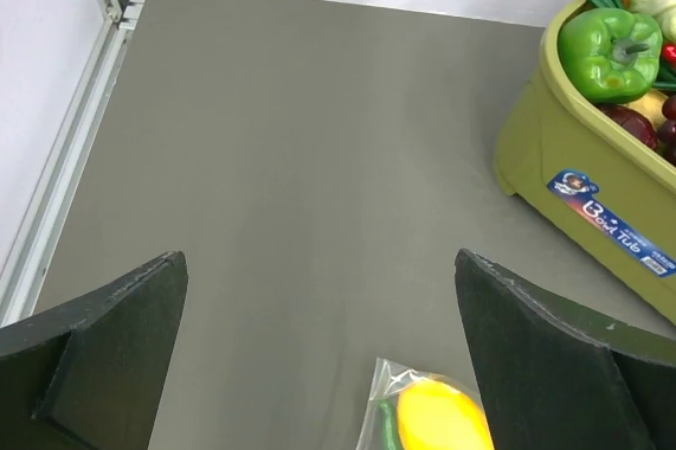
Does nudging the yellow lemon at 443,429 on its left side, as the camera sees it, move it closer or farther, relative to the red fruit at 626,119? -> closer
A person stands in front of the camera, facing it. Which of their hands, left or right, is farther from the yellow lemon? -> right
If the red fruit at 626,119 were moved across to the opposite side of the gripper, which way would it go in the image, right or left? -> left
